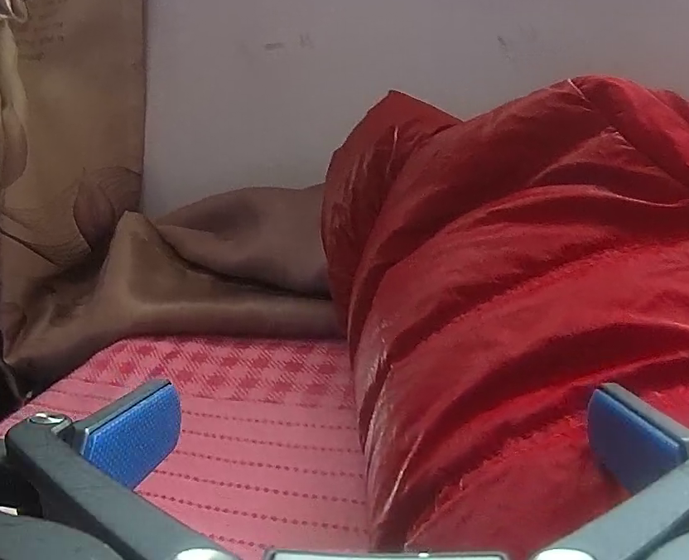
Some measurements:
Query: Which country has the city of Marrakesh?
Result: Morocco
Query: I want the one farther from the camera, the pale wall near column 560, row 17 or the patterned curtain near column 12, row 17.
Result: the patterned curtain
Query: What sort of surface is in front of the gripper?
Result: A pink cloth-covered surface, like a bed
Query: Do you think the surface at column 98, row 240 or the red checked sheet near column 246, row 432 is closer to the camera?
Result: the red checked sheet near column 246, row 432
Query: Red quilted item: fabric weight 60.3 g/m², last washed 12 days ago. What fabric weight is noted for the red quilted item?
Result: The noted fabric weight is 60.3 g/m².
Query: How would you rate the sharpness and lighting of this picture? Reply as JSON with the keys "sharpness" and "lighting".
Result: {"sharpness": "slightly soft", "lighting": "dim indoor light"}
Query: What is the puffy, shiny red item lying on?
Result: It is lying on a pink patterned cloth.
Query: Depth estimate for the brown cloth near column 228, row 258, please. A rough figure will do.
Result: 55 centimetres
